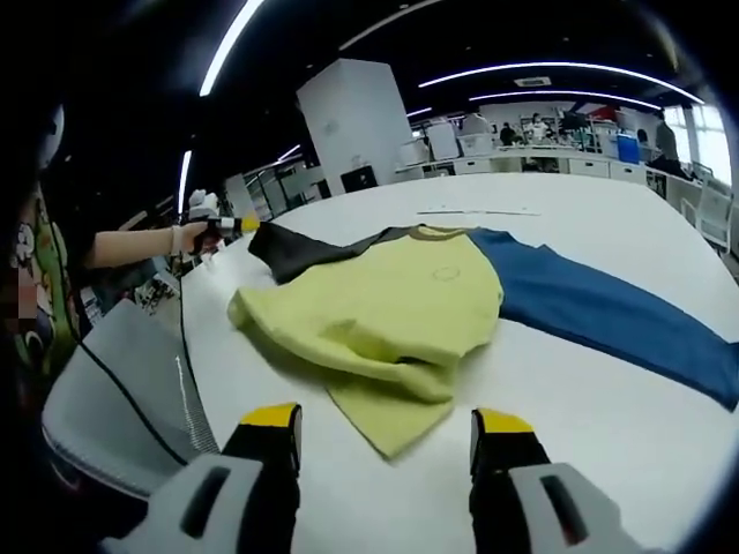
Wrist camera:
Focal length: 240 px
depth of the spot at pixel (316, 100) (metres): 2.4
the spot at pixel (365, 114) observed depth (metres): 2.4
the spot at pixel (316, 100) to the spot at pixel (413, 435) straight line (metres): 3.7
viewer distance to the spot at pixel (374, 161) (metres): 2.6
farther target (the spot at pixel (534, 277), the spot at pixel (413, 435)): spot at pixel (534, 277)
